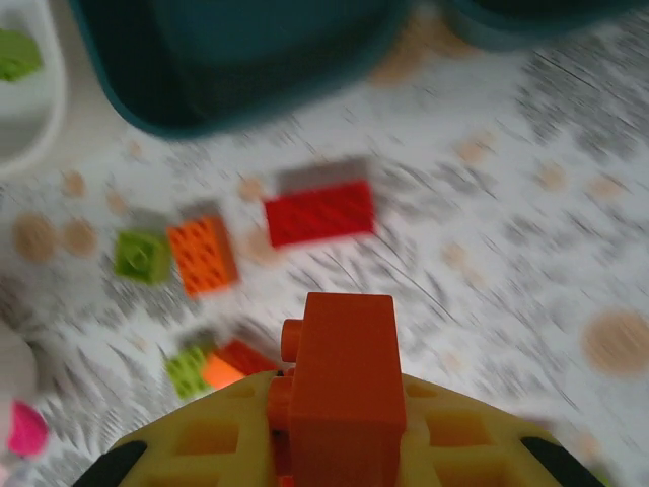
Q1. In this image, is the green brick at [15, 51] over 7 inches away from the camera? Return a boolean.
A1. true

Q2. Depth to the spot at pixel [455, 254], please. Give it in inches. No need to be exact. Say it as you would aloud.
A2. nine inches

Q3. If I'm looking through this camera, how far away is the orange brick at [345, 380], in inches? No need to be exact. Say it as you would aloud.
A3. three inches

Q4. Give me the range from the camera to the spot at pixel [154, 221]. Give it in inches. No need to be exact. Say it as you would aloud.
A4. eleven inches

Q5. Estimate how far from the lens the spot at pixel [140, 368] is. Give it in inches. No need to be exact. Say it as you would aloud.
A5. twelve inches

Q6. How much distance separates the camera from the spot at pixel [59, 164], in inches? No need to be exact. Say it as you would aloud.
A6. eleven inches

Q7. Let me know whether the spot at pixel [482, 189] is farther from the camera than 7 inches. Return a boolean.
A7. true

